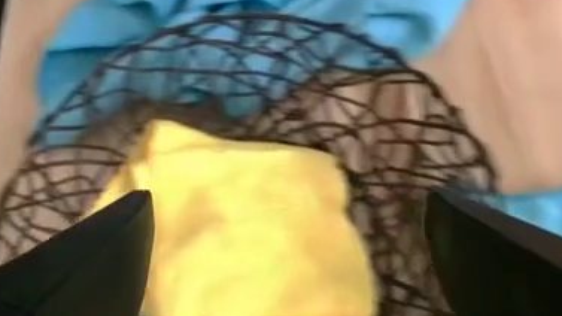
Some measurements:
please estimate depth for point 409,148
(in m) Answer in a sentence.
=> As far as I can tell, point 409,148 is 0.396 metres from the camera.
I'd like the distance from the camera to point 279,161. (in m) Answer in a sentence.
=> The z-distance from the camera to point 279,161 is 0.366 metres.
From where this photo was taken, how far away is point 349,125? (in m) Answer in a sentence.
=> Point 349,125 sits 0.407 metres from the camera.
Can you see whether point 221,313 or point 301,58 is farther from the camera? Answer in a sentence.
=> Between point 221,313 and point 301,58, the more distant from the lens is point 301,58.
